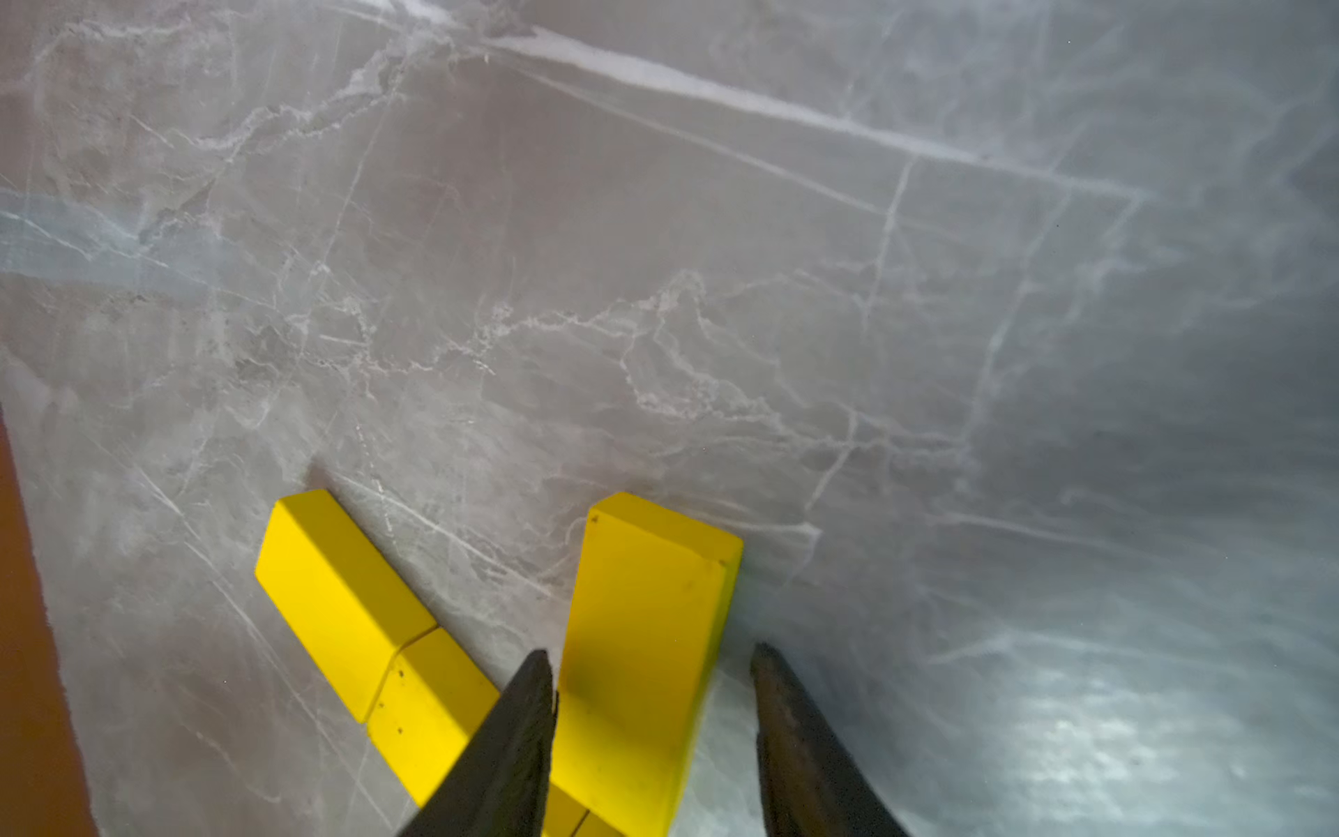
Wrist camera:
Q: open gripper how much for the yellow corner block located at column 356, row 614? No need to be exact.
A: approx. 0.04 meters
